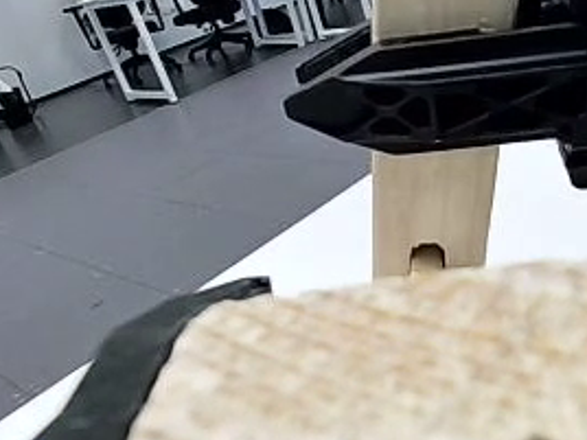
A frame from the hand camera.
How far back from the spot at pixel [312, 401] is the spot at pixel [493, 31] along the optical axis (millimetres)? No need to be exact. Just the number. 96
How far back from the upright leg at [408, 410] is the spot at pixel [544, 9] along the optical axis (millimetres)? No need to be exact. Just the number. 104
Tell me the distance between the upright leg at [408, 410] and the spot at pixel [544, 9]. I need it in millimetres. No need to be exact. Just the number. 135
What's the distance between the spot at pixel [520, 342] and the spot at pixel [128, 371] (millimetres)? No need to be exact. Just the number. 40
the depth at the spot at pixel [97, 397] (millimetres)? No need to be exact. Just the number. 70
